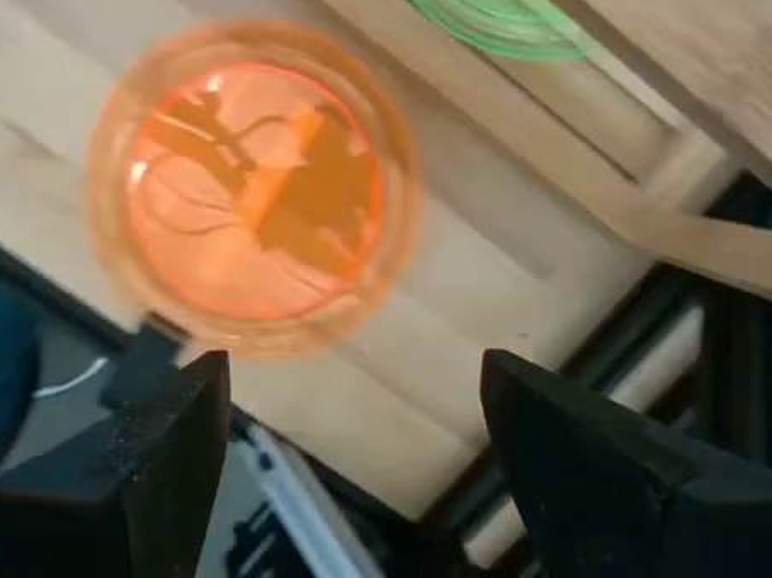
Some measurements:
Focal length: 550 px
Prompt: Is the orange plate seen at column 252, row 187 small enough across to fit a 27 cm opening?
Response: yes

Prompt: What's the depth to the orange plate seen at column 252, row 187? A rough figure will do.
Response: approximately 10 in

